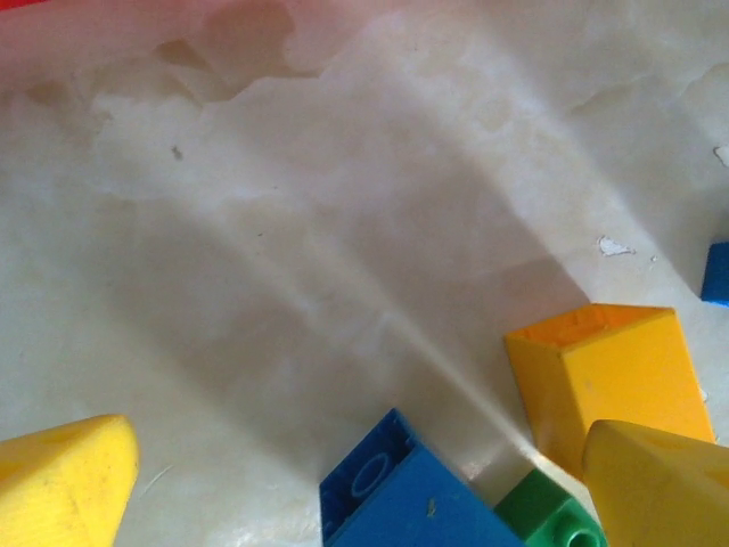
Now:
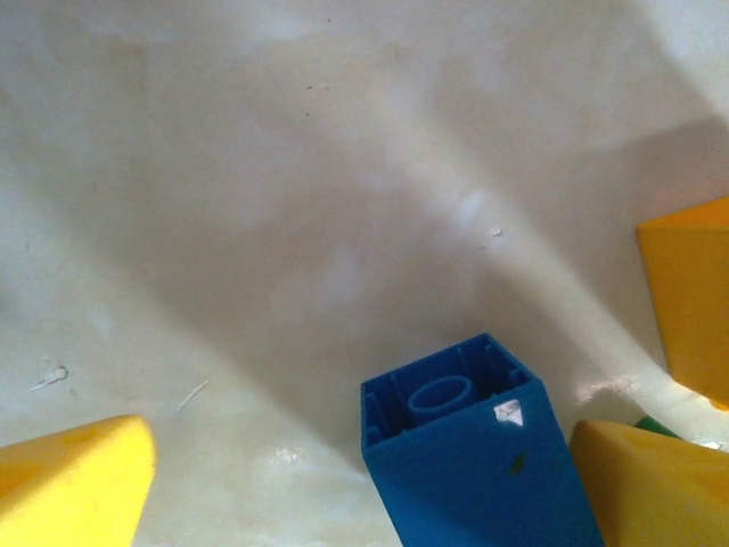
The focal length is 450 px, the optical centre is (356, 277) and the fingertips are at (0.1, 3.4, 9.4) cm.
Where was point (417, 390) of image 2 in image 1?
[356, 476]
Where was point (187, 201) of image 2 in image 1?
[159, 319]
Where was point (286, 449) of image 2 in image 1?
[235, 523]
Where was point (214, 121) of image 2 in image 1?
[184, 258]
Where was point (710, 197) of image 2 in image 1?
[553, 314]
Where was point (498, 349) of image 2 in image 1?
[400, 422]
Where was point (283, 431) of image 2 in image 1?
[233, 506]
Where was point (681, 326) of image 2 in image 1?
[538, 413]
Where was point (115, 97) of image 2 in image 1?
[106, 238]
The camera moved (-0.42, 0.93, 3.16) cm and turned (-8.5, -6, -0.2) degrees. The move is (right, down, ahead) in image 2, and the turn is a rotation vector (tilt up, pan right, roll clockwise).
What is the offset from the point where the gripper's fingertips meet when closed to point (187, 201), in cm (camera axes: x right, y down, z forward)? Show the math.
Match in image 1: (159, 319)
Lens distortion: small
Without the rotation = (159, 319) rotated by (8.5, 6, 0.2) degrees = (213, 251)
Shift in y = 251 - 201 = 50 px
Pixels from centre = 251 - 277 = -26 px
Depth = (focal length * move down - pixels from centre * move ahead) / shift = (450 * 0.93 - (-26) * 3.16) / 50 = (418.5 - (-82.16)) / 50 = 500.66 / 50 = 10.0 cm
Right of the camera = (x - centre x) * depth / focal length = (187 - 356) * 10.0 / 450 = -3.8 cm
Down from the camera = (y - centre y) * depth / focal length = (201 - 277) * 10.0 / 450 = -1.7 cm
From the fingertips = (right, down, depth) - fingertips = (-3.8, -1.7, 10.0) - (0.1, 3.4, 9.4) = (-3.9, -5.1, 0.6) cm
Between the fingers? no
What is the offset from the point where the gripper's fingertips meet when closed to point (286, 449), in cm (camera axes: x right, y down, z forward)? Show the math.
Match in image 1: (235, 523)
Lens distortion: small, but the shift is too small to rely on once the turn is undone
Depth: about 10.6 cm
Right of the camera = (x - centre x) * depth / focal length = (286 - 356) * 10.6 / 450 = -1.6 cm
Down from the camera = (y - centre y) * depth / focal length = (449 - 277) * 10.6 / 450 = 4.1 cm
From the fingertips = (right, down, depth) - fingertips = (-1.6, 4.1, 10.6) - (0.1, 3.4, 9.4) = (-1.7, 0.7, 1.2) cm
Between the fingers? maybe
